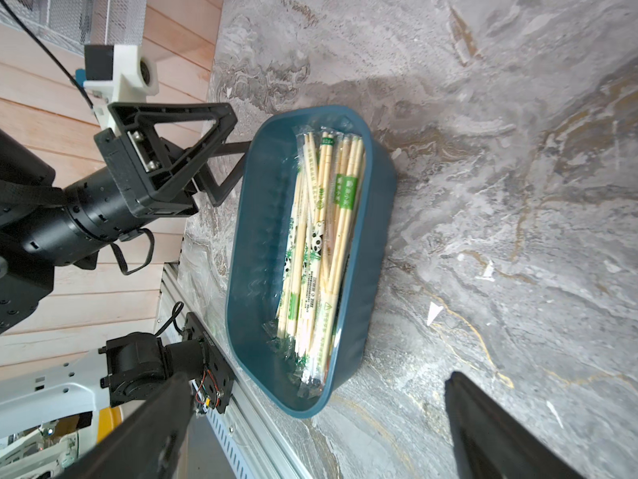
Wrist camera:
- The box seen at (260, 232) is how far from the camera?
(1) 32.1 cm
(2) 4.0 cm
(3) 16.0 cm
(4) 8.0 cm
- (1)
- How far do you reckon point (351, 63) is from the box seen at (260, 232)?
(1) 40.4 cm
(2) 20.5 cm
(3) 79.8 cm
(4) 10.4 cm
- (2)
- Quick one: depth of point (448, 327)?
(1) 11.9 cm
(2) 20.8 cm
(3) 6.9 cm
- (2)
- How much is the distance from point (557, 143) to point (494, 96)?
(1) 5.3 cm
(2) 10.5 cm
(3) 20.8 cm
(4) 41.2 cm
- (1)
- Say how far point (236, 312) is from point (448, 327).
(1) 22.8 cm
(2) 11.6 cm
- (1)
